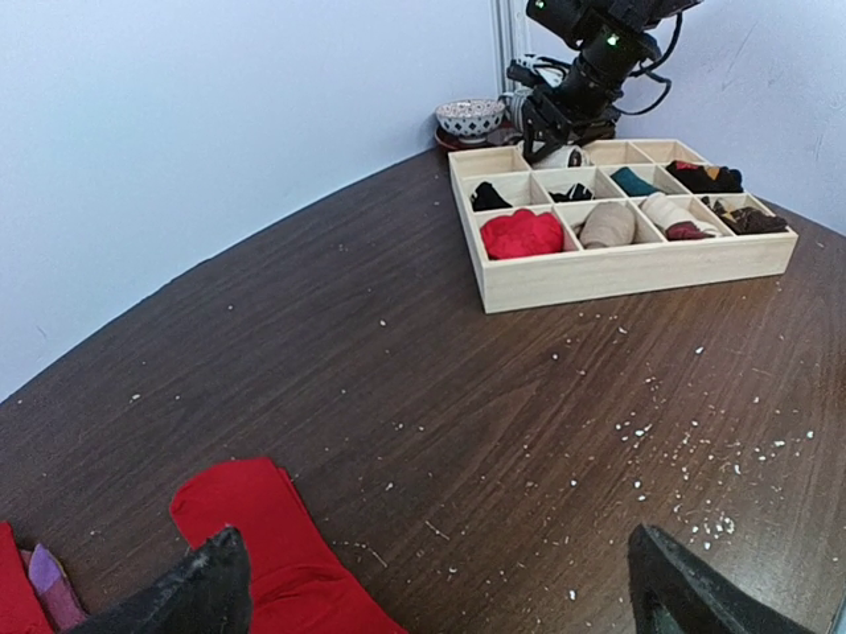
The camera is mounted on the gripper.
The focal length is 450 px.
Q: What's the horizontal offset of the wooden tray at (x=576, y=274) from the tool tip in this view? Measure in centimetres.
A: 11.4 centimetres to the right
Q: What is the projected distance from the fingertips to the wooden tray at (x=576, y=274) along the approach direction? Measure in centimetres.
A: 28.6 centimetres
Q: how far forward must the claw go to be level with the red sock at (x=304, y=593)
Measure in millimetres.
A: 65 millimetres
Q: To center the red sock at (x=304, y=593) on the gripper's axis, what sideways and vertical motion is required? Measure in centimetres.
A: 7.5 centimetres to the left, 13.5 centimetres down
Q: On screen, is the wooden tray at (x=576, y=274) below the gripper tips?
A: no
